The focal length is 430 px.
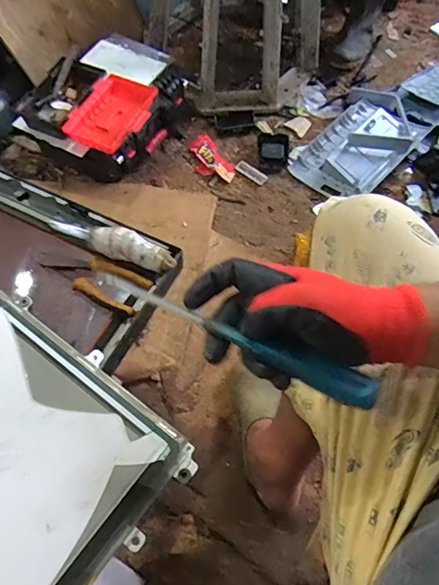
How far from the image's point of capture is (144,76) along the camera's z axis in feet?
3.388

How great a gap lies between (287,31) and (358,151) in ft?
1.630

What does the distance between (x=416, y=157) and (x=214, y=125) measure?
537mm

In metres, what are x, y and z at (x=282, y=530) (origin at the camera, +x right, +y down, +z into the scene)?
(0.103, 0.388, 0.699)

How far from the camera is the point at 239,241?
3.203 ft

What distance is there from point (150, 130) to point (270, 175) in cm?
31.5

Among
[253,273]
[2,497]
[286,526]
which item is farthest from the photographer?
[286,526]

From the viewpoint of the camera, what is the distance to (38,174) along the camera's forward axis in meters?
1.133

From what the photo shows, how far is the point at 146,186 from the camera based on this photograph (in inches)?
41.12

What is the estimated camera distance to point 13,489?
385mm

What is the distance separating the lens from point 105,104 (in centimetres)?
97.0

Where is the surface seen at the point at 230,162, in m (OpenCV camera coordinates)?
(0.027, -0.338, 1.112)

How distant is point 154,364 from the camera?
817mm

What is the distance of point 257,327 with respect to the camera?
32.9cm

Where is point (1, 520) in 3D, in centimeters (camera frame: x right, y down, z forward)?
(-19.0, 19.9, 37.4)

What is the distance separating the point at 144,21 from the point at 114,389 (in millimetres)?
1233

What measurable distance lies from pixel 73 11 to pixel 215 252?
29.61 inches

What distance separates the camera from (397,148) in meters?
1.032

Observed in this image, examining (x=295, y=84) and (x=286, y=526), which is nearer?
(x=286, y=526)

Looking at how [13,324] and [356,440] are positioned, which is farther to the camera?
[13,324]

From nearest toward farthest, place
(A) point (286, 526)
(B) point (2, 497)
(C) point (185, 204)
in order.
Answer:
(B) point (2, 497) → (A) point (286, 526) → (C) point (185, 204)

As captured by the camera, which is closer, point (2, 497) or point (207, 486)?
point (2, 497)

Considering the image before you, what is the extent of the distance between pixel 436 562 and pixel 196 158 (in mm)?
1008
